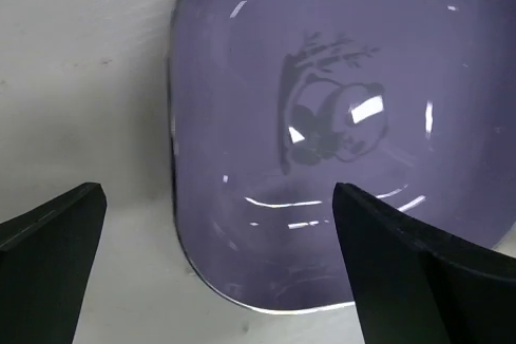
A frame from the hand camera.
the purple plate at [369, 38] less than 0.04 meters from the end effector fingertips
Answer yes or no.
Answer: No.
